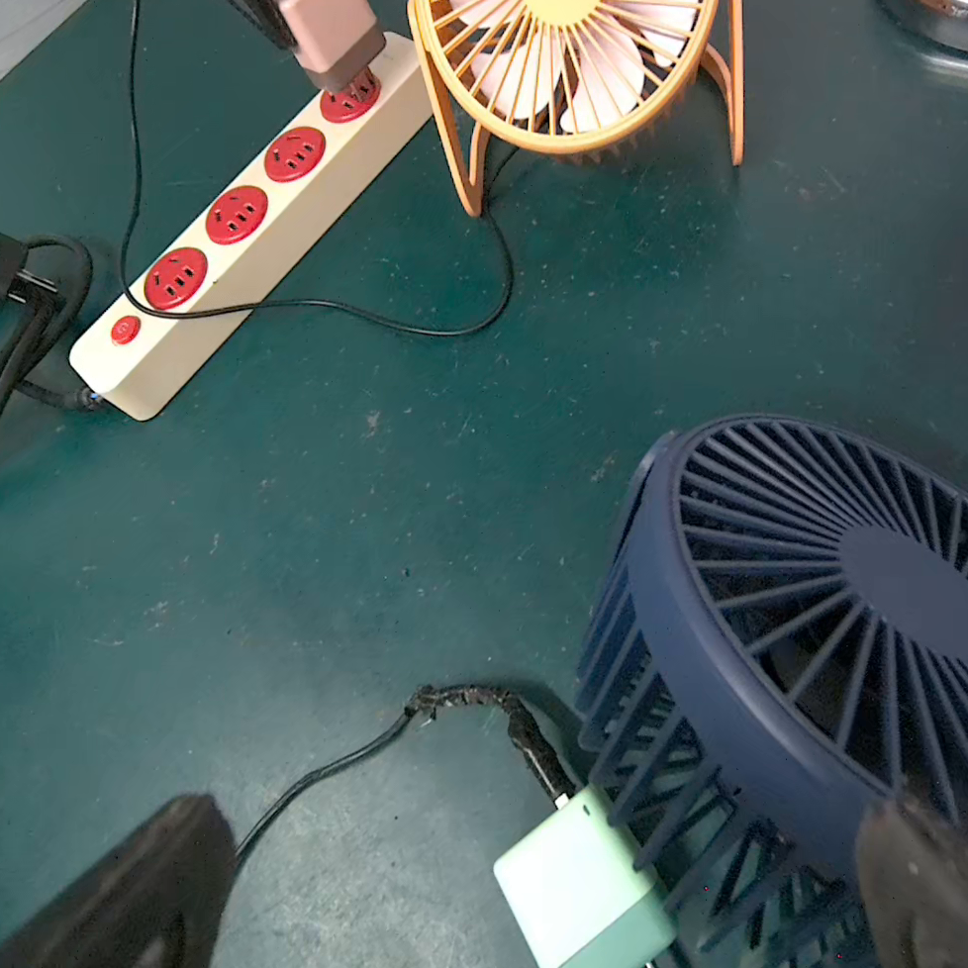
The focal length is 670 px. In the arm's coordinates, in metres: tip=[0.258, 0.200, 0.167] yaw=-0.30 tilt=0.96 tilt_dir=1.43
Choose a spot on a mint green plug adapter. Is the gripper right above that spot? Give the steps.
Mint green plug adapter: pixel (585, 904)
Where the gripper would land: (622, 839)
Error right in the image ≈ -0.012 m
Error up in the image ≈ -0.016 m
Image right, in the arm's axes = (cos(yaw), sin(yaw)) = (cos(-0.30), sin(-0.30)) = (0.955, -0.296)
Image up, in the arm's axes = (-sin(yaw), cos(yaw)) = (0.296, 0.955)
Move = error right * image right + error up * image up = -0.012 * (0.955, -0.296) + (-0.016) * (0.296, 0.955) = (-0.016, -0.012) m
Goal = tip + move = (0.258, 0.200) + (-0.016, -0.012) = (0.242, 0.188) m
Distance to move = sqrt((-0.016)^2 + (-0.012)^2) = 0.02000 m
Lined up (within 0.02 m)? 0.02000 >= 0.02, so no
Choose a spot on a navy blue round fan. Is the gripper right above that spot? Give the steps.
Navy blue round fan: pixel (862, 652)
Where the gripper would land: (622, 839)
Error right in the image ≈ 0.061 m
Error up in the image ≈ 0.033 m
Image right, in the arm's axes = (cos(yaw), sin(yaw)) = (cos(-0.30), sin(-0.30)) = (0.955, -0.296)
Image up, in the arm's axes = (-sin(yaw), cos(yaw)) = (0.296, 0.955)
Move = error right * image right + error up * image up = 0.061 * (0.955, -0.296) + 0.033 * (0.296, 0.955) = (0.068, 0.013) m
Goal = tip + move = (0.258, 0.200) + (0.068, 0.013) = (0.326, 0.213) m
Distance to move = sqrt(0.068^2 + 0.013^2) = 0.069 m
Lined up (within 0.02 m)? 0.069 >= 0.02, so no
